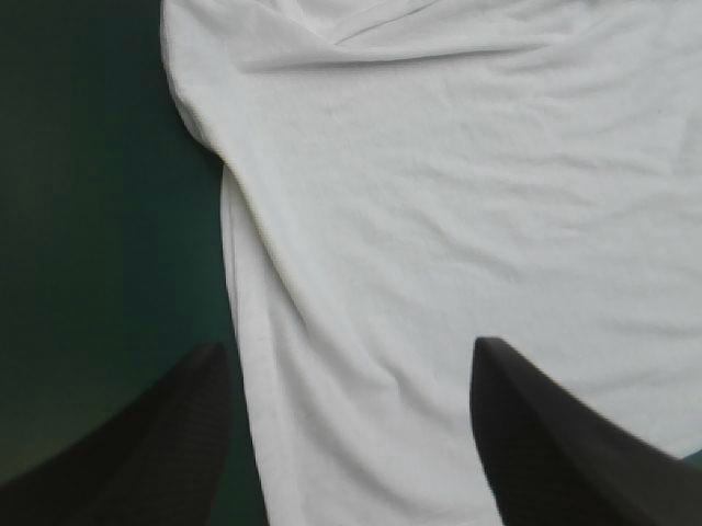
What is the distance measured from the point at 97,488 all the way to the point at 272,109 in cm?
32.3

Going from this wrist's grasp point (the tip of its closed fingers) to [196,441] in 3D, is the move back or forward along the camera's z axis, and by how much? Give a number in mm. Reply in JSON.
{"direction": "back", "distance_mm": 23}

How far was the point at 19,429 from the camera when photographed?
0.971ft

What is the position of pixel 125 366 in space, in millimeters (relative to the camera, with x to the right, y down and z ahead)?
(-125, 74, 309)

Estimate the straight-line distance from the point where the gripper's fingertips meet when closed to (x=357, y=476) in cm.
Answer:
20.9

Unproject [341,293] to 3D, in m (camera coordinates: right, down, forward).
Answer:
(-0.003, 0.035, 0.333)

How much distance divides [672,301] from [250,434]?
0.894 feet

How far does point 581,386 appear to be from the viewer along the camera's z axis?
327 mm

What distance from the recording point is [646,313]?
1.127ft

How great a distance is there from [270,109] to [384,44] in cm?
9.7

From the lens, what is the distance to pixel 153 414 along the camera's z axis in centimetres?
8.6

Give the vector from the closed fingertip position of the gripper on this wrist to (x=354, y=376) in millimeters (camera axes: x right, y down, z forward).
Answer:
(3, 51, 198)

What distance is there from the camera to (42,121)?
0.35 m

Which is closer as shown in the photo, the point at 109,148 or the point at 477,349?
the point at 477,349

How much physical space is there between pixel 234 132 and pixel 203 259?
0.09m

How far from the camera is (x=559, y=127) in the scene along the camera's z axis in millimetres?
380

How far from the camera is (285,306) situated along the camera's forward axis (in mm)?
327

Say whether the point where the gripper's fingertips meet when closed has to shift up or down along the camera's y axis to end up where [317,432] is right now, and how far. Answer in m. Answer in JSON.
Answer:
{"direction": "down", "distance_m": 0.080}

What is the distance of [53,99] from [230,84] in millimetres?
114

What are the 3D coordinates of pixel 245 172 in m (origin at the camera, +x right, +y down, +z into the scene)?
(-0.066, -0.041, 0.352)

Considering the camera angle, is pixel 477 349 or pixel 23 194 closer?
pixel 477 349

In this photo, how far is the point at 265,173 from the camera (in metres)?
0.35

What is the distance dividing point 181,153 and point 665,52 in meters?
0.36

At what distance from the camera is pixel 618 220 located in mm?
361
